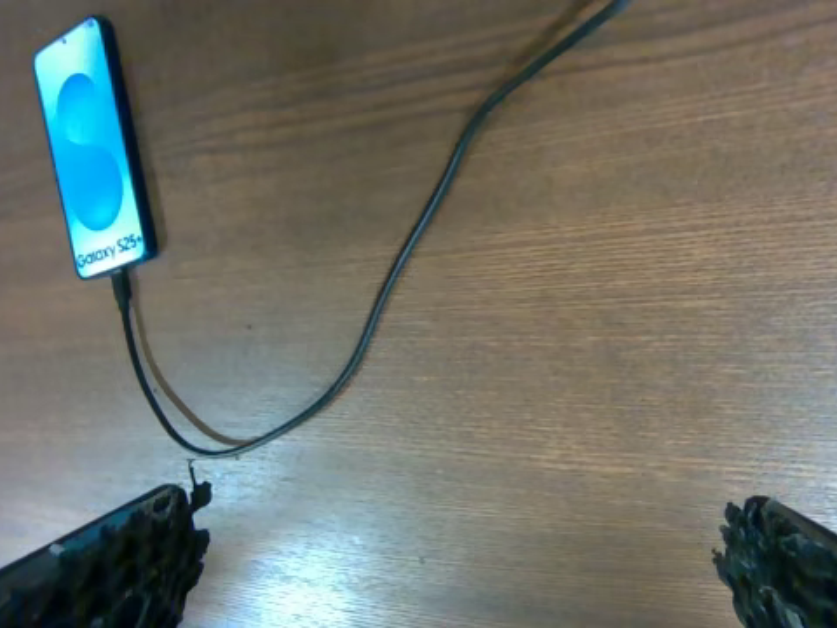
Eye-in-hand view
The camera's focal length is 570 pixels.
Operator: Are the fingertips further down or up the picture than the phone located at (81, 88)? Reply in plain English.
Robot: In the picture, the fingertips appear further down.
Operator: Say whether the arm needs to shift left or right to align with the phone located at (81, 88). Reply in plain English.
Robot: Relative to the gripper, the phone located at (81, 88) is on the left.
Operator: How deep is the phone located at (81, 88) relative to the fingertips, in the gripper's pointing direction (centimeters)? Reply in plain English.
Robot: Moving straight along its axis, the tool tip reaches the level of the phone located at (81, 88) after 32.4 centimeters.
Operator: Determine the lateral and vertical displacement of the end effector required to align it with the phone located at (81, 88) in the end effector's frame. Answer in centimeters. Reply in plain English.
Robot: The in-plane displacement from the gripper axis to the phone located at (81, 88) amounts to 25.8 centimeters left and 5.3 centimeters up.
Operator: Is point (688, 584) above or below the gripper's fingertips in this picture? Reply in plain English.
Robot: Point (688, 584) appears below the gripper's fingertips in the picture.
